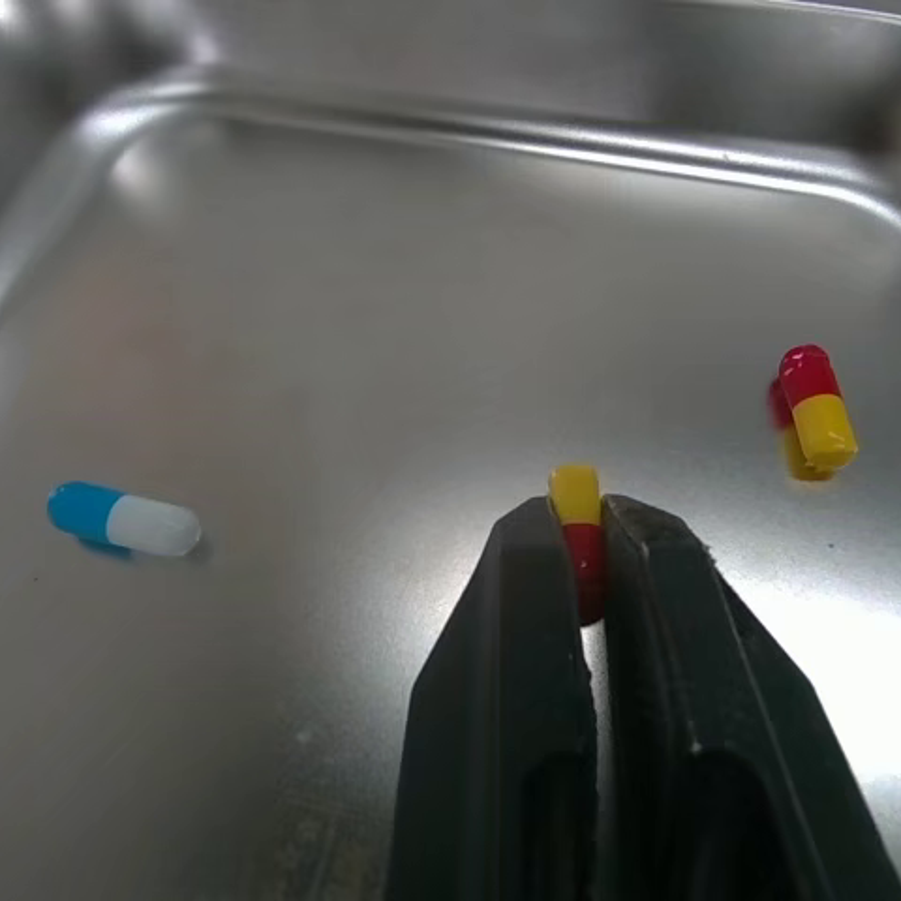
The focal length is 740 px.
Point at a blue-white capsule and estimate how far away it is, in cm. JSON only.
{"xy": [87, 511], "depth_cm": 10.0}
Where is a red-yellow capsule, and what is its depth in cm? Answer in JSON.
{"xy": [804, 374], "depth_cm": 11.1}
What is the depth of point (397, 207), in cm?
14.0
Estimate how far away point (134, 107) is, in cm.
14.8
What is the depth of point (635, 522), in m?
0.090
